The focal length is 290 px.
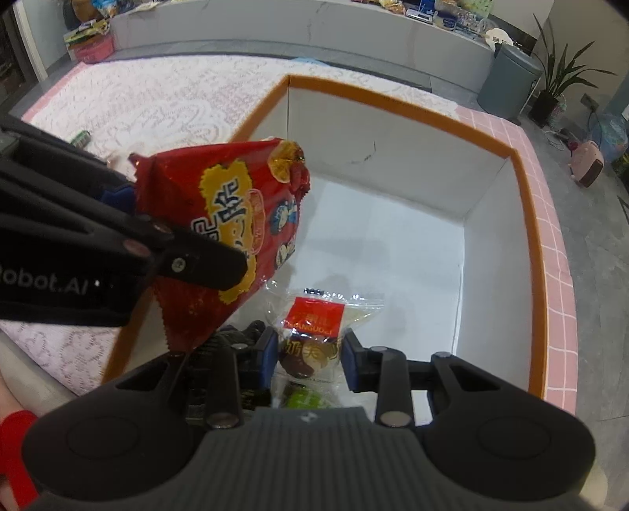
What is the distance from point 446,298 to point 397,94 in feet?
1.108

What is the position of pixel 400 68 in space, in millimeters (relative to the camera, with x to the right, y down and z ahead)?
(466, -1041, 1249)

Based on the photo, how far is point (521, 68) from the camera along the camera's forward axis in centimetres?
84.1

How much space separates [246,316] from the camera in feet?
0.747

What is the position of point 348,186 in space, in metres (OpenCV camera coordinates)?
(0.037, -0.082, 0.294)

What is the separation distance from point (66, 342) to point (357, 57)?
1.657 meters

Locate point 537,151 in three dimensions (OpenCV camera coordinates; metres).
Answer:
(1.137, -0.581, 1.077)

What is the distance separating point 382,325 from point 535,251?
136 mm

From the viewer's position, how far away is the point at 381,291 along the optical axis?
0.252 m

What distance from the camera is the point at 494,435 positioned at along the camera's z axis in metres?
0.045

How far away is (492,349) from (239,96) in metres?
0.427

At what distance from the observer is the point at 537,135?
1155 millimetres

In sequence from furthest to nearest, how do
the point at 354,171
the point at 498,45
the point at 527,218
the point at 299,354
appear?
the point at 498,45 > the point at 354,171 > the point at 527,218 > the point at 299,354

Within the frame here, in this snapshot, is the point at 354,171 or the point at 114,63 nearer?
the point at 354,171

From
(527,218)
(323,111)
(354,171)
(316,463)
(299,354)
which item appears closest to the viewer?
(316,463)

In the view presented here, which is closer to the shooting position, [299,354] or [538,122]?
[299,354]

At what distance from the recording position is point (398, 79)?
1189 millimetres

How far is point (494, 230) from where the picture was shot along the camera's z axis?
20.9cm

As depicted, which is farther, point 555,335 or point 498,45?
point 498,45

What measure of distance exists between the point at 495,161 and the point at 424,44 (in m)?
1.426

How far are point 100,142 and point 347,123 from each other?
353 mm

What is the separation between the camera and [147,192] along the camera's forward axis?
0.259ft

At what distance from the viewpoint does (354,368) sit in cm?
9.9
